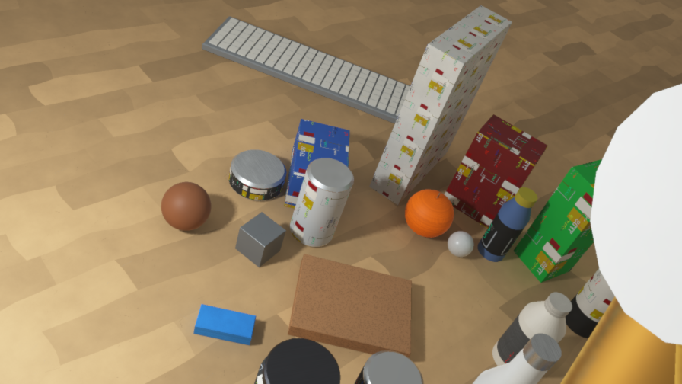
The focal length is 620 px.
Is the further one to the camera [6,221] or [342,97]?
[342,97]

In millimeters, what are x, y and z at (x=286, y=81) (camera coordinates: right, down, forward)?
(-103, -210, 1174)

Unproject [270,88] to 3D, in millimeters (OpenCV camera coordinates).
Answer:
(-131, -193, 1150)

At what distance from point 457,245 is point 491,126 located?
0.20 m

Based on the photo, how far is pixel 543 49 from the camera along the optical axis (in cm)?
157.6

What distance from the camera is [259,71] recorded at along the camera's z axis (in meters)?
1.18

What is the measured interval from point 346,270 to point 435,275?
0.15 metres

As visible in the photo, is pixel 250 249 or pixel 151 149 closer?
pixel 250 249

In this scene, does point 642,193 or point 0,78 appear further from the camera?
point 0,78

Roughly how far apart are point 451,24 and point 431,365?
3.249 ft

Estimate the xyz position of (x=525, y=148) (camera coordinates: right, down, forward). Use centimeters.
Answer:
(28.4, -6.7, 95.3)

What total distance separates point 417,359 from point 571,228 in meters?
0.30

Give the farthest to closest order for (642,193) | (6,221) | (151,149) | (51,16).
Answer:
(51,16), (151,149), (6,221), (642,193)

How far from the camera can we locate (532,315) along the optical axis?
0.78 metres

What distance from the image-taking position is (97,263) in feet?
2.58

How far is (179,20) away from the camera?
1232 millimetres

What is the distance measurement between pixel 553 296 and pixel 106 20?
3.039 feet

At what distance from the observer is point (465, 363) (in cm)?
82.4

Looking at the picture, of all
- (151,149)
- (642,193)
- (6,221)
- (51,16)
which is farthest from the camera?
(51,16)

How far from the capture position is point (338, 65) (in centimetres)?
123.6

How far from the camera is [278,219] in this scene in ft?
3.02

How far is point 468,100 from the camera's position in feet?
3.37

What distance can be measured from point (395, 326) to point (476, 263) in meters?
0.22
